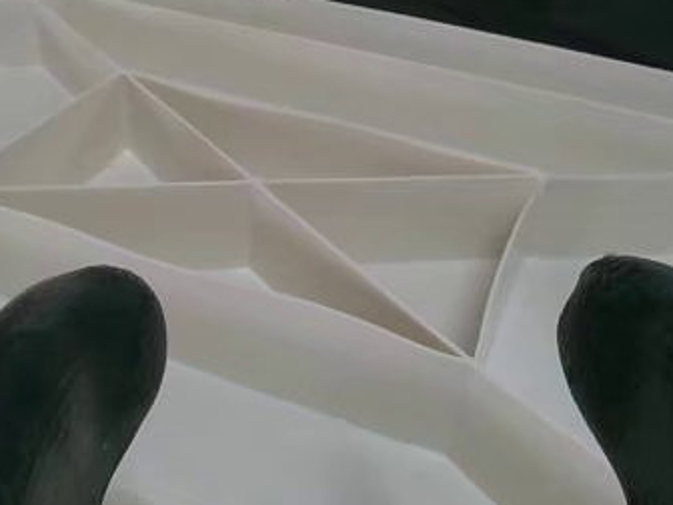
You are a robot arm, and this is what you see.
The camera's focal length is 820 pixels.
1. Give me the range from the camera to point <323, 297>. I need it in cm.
~20.9 cm
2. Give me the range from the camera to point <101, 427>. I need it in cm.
~8.0 cm
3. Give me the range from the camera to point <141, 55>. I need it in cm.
~31.4 cm
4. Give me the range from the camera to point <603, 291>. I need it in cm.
~9.1 cm
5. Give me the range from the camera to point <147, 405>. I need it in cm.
~9.6 cm
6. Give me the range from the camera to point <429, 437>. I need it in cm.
~19.1 cm
